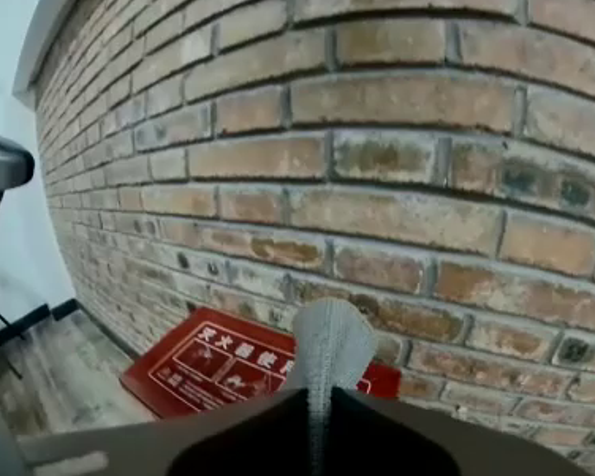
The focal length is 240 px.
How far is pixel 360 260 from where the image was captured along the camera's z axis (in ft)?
0.902

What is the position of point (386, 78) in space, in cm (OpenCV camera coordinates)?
(8.3, -16.0, 20.9)

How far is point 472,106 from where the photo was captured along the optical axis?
17.7 cm

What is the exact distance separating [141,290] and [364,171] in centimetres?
66.9

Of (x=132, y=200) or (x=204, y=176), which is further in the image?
(x=132, y=200)

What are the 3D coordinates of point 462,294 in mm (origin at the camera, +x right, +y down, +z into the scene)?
(182, 59, 221)

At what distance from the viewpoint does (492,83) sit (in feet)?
0.526

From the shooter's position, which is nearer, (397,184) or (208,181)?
(397,184)

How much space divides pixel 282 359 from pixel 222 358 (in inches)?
3.43

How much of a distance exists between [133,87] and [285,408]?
58.7cm

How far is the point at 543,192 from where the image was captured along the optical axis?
158 millimetres

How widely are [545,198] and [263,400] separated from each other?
0.278m

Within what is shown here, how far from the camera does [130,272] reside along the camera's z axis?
62.3cm

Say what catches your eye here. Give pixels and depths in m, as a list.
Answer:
- cloth (328, 337): 0.101 m

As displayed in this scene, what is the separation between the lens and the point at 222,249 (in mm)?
389

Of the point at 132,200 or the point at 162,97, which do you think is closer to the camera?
the point at 162,97

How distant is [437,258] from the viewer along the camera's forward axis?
228 mm

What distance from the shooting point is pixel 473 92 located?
6.78 inches
